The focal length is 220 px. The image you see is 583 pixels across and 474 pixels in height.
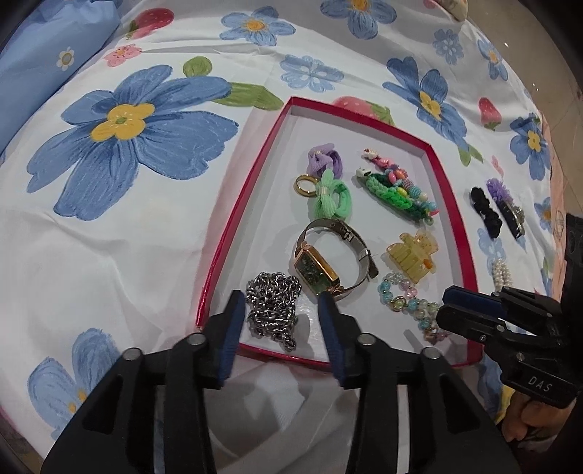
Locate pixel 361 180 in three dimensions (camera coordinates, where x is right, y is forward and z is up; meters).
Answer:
(0.084, 0.219, 0.062)

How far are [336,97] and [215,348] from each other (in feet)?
1.21

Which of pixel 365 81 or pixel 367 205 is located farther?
pixel 365 81

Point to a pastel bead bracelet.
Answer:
(404,305)

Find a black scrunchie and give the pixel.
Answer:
[482, 211]

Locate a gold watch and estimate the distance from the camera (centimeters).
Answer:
(320, 262), 13.9 centimeters

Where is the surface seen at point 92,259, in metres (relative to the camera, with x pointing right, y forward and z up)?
(-0.138, 0.121, -0.014)

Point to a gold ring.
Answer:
(305,185)

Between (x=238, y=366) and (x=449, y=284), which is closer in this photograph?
(x=238, y=366)

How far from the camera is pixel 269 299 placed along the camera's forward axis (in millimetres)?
142

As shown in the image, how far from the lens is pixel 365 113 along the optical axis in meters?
0.29

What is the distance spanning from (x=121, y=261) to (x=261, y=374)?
0.389 ft

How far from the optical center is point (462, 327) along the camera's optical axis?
101 millimetres

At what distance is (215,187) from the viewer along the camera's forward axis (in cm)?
17.9

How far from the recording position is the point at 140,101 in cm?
20.9

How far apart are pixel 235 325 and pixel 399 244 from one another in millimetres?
139

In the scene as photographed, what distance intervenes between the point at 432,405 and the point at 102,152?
29.9 cm

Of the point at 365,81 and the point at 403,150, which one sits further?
the point at 365,81

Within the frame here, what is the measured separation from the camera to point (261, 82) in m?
0.28

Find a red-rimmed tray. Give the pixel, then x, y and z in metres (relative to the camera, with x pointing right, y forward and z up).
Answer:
[251, 182], at (-0.023, 0.171, 0.045)

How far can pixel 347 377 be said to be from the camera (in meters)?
0.07

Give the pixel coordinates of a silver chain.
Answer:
[273,308]

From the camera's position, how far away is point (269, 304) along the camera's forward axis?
14.0 centimetres
